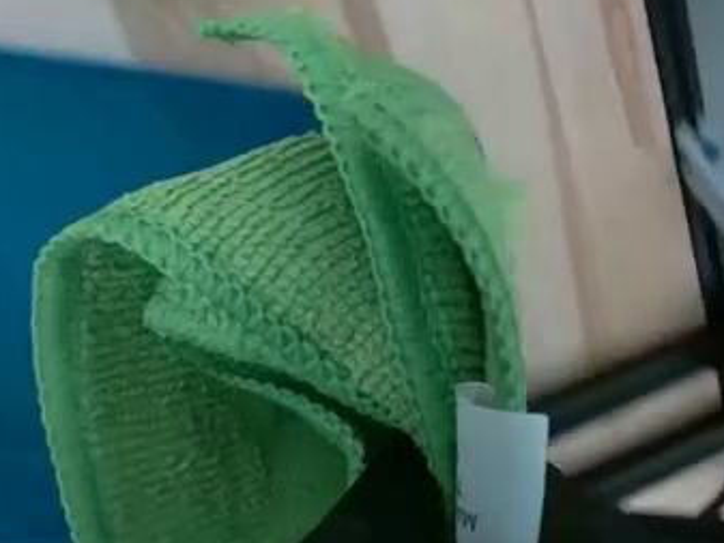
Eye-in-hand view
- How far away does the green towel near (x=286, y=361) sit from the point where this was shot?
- 102 millimeters
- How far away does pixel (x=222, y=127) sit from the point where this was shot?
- 310 millimeters
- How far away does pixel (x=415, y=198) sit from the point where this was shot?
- 96 millimeters
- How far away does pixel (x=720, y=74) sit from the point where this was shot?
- 356 millimeters
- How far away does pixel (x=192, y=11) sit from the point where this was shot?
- 299 millimeters
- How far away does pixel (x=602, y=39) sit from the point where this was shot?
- 339 millimeters
